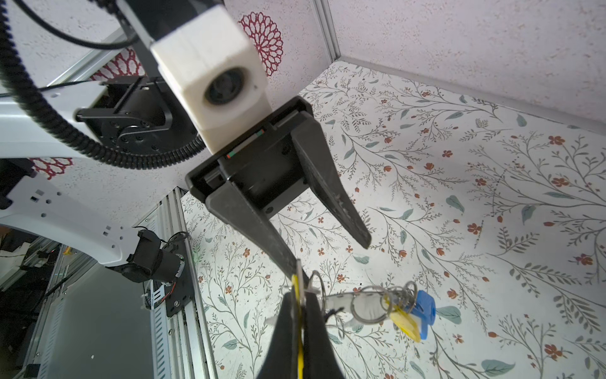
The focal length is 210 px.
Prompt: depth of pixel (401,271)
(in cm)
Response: It's about 33.6 centimeters away.

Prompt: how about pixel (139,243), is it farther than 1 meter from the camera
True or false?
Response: False.

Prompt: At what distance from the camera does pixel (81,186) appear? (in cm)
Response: The depth is 60.6 centimeters.

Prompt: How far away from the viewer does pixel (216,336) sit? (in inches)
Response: 16.1 inches.

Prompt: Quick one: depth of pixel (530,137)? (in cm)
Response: Approximately 35.8 centimeters.

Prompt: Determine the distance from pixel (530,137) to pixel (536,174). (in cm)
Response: Approximately 7.0 centimeters.

